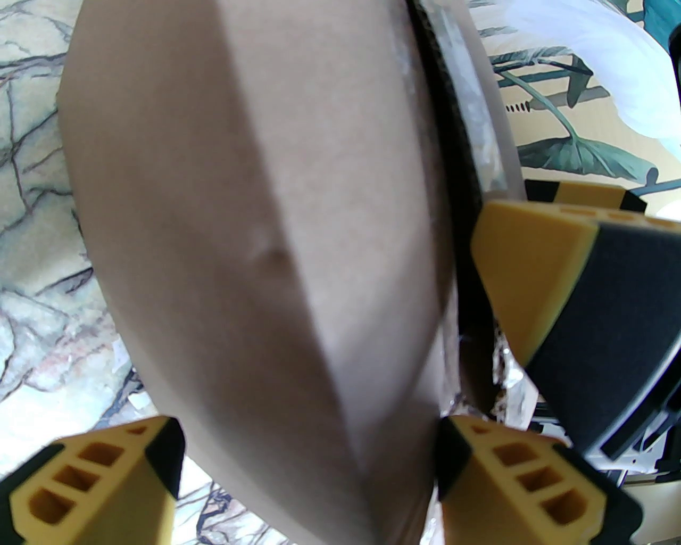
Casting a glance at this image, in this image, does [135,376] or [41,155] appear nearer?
[41,155]

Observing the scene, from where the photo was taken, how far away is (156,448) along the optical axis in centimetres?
7.4

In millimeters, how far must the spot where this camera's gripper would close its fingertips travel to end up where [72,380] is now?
130

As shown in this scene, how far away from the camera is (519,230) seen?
7.2cm

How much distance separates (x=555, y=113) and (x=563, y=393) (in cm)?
57.8

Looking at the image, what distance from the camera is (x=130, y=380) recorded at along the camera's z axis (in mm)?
168

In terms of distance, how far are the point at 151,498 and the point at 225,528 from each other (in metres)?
0.19

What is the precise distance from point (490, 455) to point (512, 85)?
1.981 feet

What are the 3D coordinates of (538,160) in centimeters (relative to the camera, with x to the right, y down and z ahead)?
(39.1, -17.2, 48.8)

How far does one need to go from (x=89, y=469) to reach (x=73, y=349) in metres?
0.12

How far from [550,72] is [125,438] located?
2.149ft

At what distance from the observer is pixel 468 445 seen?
68 millimetres

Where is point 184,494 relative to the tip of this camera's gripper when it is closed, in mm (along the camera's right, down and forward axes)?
(-75, 104, 88)

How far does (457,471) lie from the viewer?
0.237 ft

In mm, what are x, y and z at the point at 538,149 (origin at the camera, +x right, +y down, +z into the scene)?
(388, -190, 480)

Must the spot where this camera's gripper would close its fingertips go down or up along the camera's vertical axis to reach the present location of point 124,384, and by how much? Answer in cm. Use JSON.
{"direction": "down", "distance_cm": 2.1}

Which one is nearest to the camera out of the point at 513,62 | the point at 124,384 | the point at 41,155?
the point at 41,155

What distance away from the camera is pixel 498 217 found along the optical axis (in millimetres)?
80

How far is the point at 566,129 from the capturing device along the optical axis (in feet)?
1.40

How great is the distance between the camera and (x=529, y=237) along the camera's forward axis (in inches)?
2.68

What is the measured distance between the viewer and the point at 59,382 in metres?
0.14

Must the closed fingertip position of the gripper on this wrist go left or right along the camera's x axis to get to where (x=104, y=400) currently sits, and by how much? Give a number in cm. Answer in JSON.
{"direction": "left", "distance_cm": 10.5}

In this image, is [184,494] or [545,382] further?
[184,494]

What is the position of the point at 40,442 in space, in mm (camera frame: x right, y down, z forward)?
(-142, 96, 123)

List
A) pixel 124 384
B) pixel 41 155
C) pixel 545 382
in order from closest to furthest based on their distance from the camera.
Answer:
pixel 545 382, pixel 41 155, pixel 124 384

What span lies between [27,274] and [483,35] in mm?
664

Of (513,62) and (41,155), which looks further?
(513,62)
